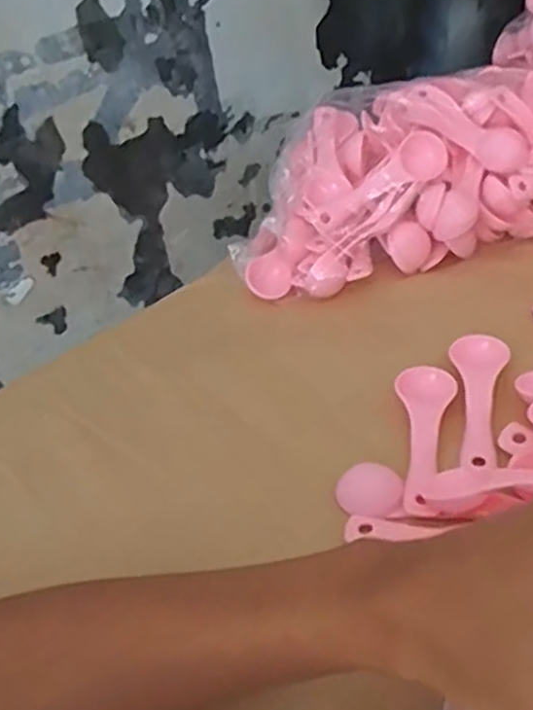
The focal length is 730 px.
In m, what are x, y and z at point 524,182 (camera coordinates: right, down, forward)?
(0.192, -0.129, 0.540)

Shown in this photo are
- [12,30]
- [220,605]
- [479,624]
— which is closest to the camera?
[479,624]

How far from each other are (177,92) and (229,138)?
118 mm

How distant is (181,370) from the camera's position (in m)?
0.505

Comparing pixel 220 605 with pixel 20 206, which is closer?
pixel 220 605

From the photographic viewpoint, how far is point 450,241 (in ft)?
1.828

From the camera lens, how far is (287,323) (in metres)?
0.544

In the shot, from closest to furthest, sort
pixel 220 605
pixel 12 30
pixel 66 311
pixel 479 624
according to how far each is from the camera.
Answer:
pixel 479 624 < pixel 220 605 < pixel 12 30 < pixel 66 311

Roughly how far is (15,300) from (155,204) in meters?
0.253

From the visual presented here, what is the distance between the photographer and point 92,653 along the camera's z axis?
276mm

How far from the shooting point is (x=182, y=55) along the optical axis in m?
1.045

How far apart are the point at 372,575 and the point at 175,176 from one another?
0.941 metres

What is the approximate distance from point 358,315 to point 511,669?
1.146 feet

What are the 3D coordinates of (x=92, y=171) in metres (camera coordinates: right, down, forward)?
(-0.247, -0.262, 1.037)

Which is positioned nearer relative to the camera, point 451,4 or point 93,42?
point 93,42

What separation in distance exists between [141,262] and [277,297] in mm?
617

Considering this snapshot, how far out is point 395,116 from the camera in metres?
0.573

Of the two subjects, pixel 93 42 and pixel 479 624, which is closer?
pixel 479 624

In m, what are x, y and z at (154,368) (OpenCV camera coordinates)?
(-0.077, 0.008, 0.501)

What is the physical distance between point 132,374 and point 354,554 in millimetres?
253

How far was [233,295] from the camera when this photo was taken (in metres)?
0.552

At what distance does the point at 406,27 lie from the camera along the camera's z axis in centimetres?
127.4

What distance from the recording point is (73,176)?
1019 mm
